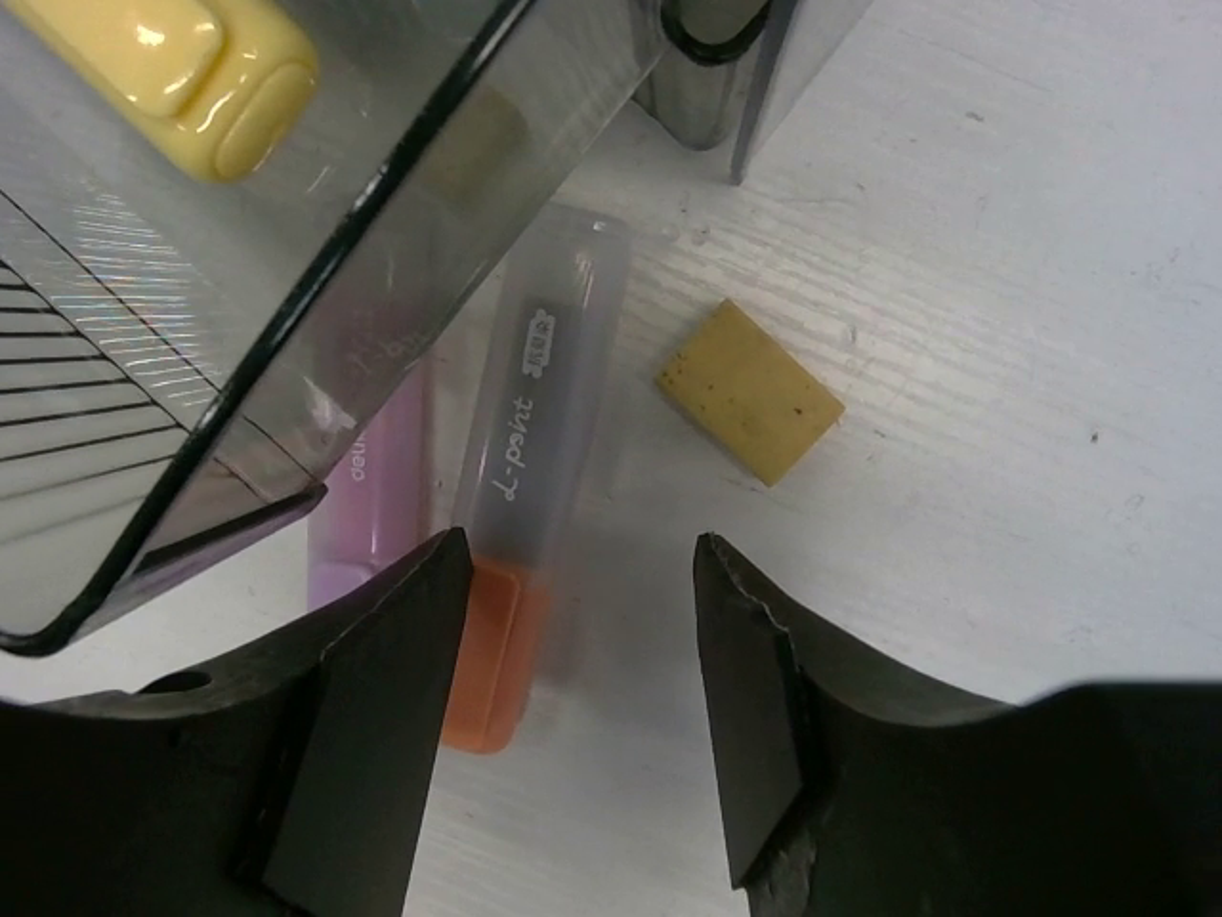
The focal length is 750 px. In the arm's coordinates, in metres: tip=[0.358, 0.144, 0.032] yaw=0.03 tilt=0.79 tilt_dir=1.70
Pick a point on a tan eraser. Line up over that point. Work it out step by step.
Tan eraser: at (753, 392)
Spot straight below the gripper: (590, 536)
Offset right in the image ≈ 0.033 m
Offset up in the image ≈ 0.032 m
Image right, in the arm's axes = (cos(yaw), sin(yaw)) = (cos(0.03), sin(0.03)) = (1.000, 0.030)
Image up, in the arm's axes = (-sin(yaw), cos(yaw)) = (-0.030, 1.000)
Move = offset right * image right + offset up * image up = 0.033 * (1.000, 0.030) + 0.032 * (-0.030, 1.000) = (0.032, 0.033) m
Target = tip + move = (0.358, 0.144) + (0.032, 0.033) = (0.390, 0.177) m
Distance to move = sqrt(0.032^2 + 0.033^2) = 0.046 m
Already lined up (within 0.02 m)? 0.046 >= 0.02, so no
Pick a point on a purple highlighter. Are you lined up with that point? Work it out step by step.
Purple highlighter: at (373, 507)
Spot straight below the gripper: (590, 536)
Offset right in the image ≈ -0.045 m
Offset up in the image ≈ 0.007 m
Image right, in the arm's axes = (cos(yaw), sin(yaw)) = (cos(0.03), sin(0.03)) = (1.000, 0.030)
Image up, in the arm's axes = (-sin(yaw), cos(yaw)) = (-0.030, 1.000)
Move = offset right * image right + offset up * image up = -0.045 * (1.000, 0.030) + 0.007 * (-0.030, 1.000) = (-0.045, 0.006) m
Target = tip + move = (0.358, 0.144) + (-0.045, 0.006) = (0.313, 0.150) m
Distance to move = sqrt((-0.045)^2 + 0.006^2) = 0.045 m
Lined up (within 0.02 m)? 0.045 >= 0.02, so no
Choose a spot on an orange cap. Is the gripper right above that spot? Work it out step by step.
Orange cap: at (501, 640)
Spot straight below the gripper: (590, 536)
Offset right in the image ≈ -0.017 m
Offset up in the image ≈ -0.020 m
Image right, in the arm's axes = (cos(yaw), sin(yaw)) = (cos(0.03), sin(0.03)) = (1.000, 0.030)
Image up, in the arm's axes = (-sin(yaw), cos(yaw)) = (-0.030, 1.000)
Move = offset right * image right + offset up * image up = -0.017 * (1.000, 0.030) + (-0.020) * (-0.030, 1.000) = (-0.016, -0.021) m
Target = tip + move = (0.358, 0.144) + (-0.016, -0.021) = (0.342, 0.123) m
Distance to move = sqrt((-0.016)^2 + (-0.021)^2) = 0.026 m
Lined up (within 0.02 m)? 0.026 >= 0.02, so no
